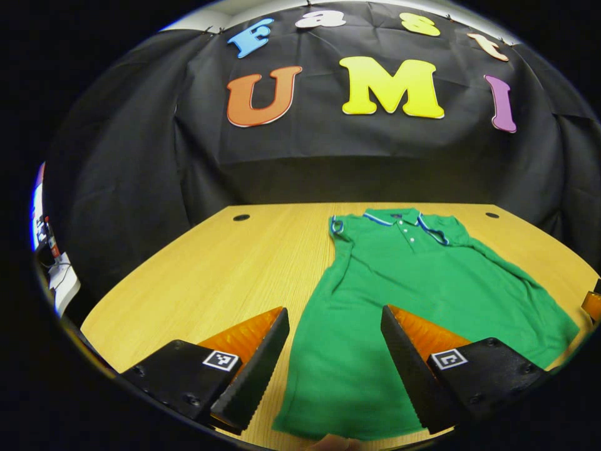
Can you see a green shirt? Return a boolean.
true
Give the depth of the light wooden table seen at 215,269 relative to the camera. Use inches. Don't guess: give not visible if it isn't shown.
13.3 inches
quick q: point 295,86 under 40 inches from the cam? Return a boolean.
true
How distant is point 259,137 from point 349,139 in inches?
12.0 inches
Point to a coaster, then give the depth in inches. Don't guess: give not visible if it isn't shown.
not visible
